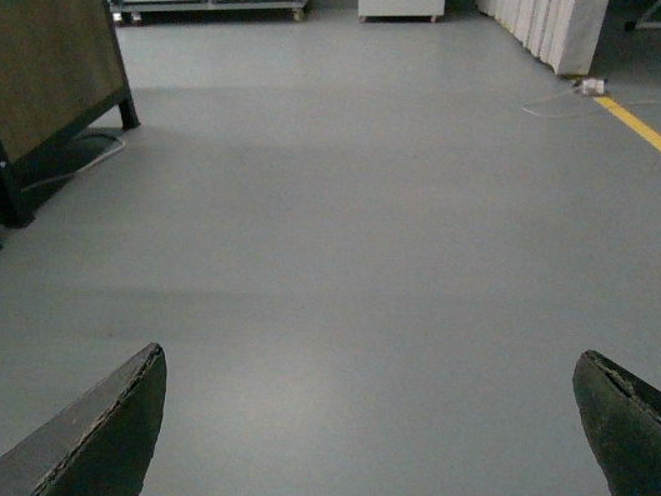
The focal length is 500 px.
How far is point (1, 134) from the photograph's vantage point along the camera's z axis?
1.113 m

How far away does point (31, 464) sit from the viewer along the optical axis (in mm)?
67

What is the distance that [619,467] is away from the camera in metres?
0.086

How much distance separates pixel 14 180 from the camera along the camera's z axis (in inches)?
45.44

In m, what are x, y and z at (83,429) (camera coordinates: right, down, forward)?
(-0.037, 0.027, 0.073)

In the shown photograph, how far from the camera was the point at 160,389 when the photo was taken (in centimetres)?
9.6

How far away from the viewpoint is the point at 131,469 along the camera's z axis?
0.084m

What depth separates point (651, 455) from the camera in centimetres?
7.8

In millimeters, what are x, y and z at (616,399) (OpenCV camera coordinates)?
(50, 26, 86)

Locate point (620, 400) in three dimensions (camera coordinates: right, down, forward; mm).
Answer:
(50, 26, 85)

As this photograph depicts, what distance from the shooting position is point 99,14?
1.507 m

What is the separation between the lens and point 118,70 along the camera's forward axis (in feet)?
5.332
